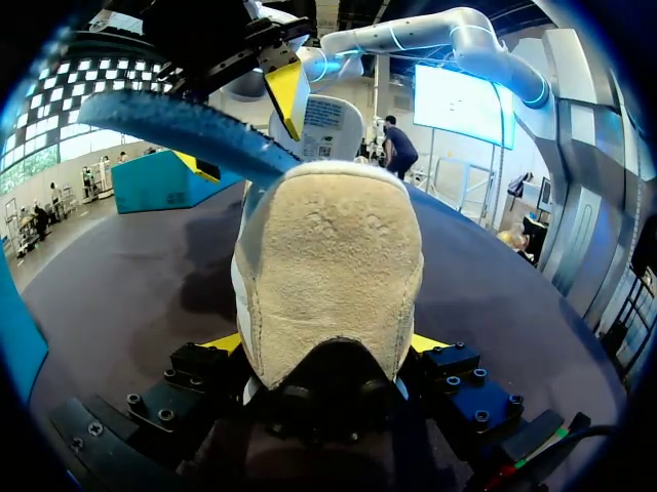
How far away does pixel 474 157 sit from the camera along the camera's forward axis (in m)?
2.541

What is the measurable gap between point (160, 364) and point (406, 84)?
21.603 feet

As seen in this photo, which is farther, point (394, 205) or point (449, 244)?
point (449, 244)

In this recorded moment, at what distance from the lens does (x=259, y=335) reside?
71 mm

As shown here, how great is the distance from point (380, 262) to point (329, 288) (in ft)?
0.060

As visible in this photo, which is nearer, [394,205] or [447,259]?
[394,205]

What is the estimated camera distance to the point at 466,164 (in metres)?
2.605

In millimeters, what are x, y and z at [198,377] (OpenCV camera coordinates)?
(-48, 47, 60)

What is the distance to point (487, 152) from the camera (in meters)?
2.295

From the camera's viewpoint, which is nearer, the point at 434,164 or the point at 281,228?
the point at 281,228

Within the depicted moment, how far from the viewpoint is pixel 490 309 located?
0.169m

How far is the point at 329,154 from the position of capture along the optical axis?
16.0cm

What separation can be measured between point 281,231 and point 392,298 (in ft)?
0.140

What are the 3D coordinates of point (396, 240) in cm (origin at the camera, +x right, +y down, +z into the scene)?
(2.3, -0.3, 6.9)

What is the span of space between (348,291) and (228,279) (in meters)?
0.169

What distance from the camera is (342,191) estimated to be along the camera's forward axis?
64 mm

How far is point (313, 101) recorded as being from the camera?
0.131m

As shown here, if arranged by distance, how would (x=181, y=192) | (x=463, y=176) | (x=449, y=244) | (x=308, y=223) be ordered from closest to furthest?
(x=308, y=223) → (x=449, y=244) → (x=181, y=192) → (x=463, y=176)

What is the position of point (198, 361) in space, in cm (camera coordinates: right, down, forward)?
(-4.9, 4.2, 6.4)

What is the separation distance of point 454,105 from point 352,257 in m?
2.189

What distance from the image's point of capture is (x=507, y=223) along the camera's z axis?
2.212 metres

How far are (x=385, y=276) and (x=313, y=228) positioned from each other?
0.091 ft

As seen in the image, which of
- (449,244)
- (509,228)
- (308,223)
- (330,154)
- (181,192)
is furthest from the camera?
(509,228)
